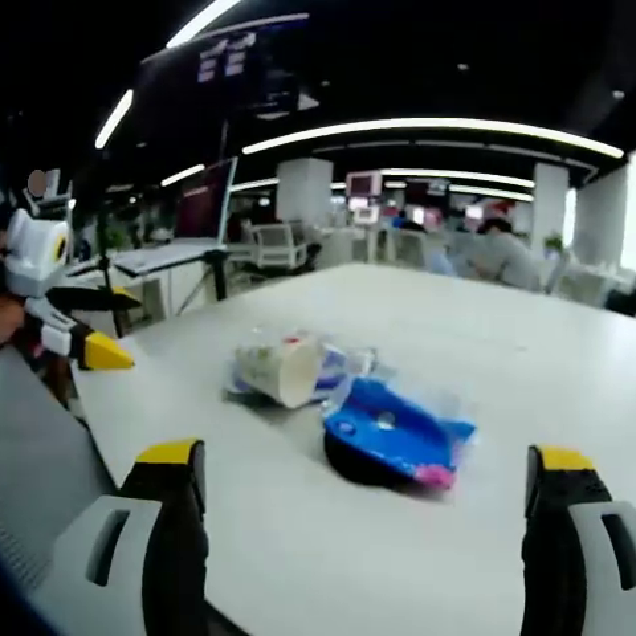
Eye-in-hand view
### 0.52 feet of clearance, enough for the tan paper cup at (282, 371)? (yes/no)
Yes.

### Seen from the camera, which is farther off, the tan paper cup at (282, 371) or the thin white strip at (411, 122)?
thin white strip

